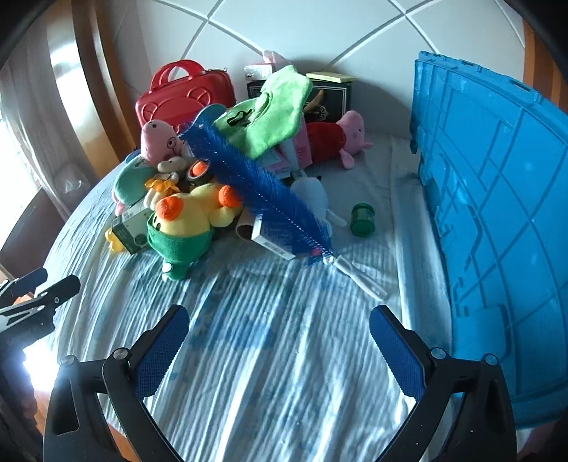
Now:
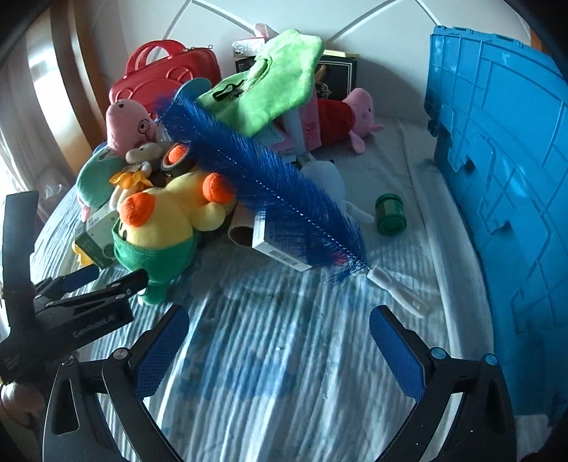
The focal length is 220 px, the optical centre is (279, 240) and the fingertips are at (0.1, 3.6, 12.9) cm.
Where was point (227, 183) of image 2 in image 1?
[236, 193]
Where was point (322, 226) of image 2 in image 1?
[303, 229]
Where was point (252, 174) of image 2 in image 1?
[254, 188]
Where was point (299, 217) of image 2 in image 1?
[285, 219]
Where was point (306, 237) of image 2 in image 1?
[293, 235]
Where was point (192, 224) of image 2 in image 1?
[209, 221]
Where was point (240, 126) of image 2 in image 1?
[247, 151]
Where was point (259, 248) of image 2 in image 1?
[256, 240]
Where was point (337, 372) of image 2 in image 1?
[307, 334]
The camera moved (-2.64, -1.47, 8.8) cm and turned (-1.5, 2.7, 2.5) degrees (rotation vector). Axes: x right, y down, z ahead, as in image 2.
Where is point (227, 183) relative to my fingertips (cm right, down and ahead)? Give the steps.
Same point in image 1: (236, 193)
Lens distortion: small
With the camera's turn undone = (236, 193) rotated by (1.5, -2.7, -2.5) degrees = (223, 189)
Disparity in y = 189 - 183 = 6 px, too small to triangulate
Estimated depth: about 21.5 cm
Right of the camera: about -5.3 cm
Down from the camera: about -5.8 cm
Offset = (right, down, depth) - fingertips = (-5.3, -5.8, 21.5) - (0.1, 3.6, 12.9) = (-5.4, -9.4, 8.6) cm
Between the fingers? no
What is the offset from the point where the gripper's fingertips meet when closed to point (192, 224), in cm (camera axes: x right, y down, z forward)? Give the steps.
Same point in image 1: (209, 221)
Lens distortion: small
With the camera's turn undone = (209, 221) rotated by (1.5, -2.7, -2.5) degrees = (196, 218)
Disparity in y = 218 - 224 = -6 px, too small to triangulate
Estimated depth: about 23.4 cm
Right of the camera: about -9.9 cm
Down from the camera: about -1.8 cm
Offset = (right, down, depth) - fingertips = (-9.9, -1.8, 23.4) - (0.1, 3.6, 12.9) = (-10.0, -5.4, 10.5) cm
Between the fingers? no
